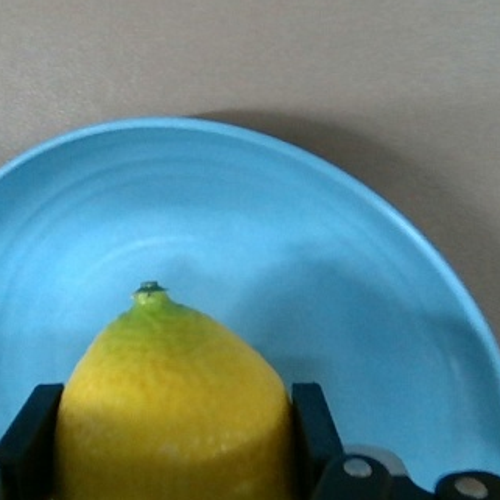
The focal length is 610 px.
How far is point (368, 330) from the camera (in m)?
0.179
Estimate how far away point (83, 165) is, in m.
0.195
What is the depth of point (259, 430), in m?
0.134
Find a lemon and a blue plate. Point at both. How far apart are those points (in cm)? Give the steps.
Lemon: at (175, 449), depth ~ 12.7 cm
Blue plate: at (262, 235), depth ~ 18.5 cm
Difference across the image ~ 4.6 cm
Depth difference = 18.5 - 12.7 = 5.8 cm
Total distance = sqrt(difference across the image**2 + depth difference**2) = sqrt(4.6**2 + 5.8**2) = 7.4 cm
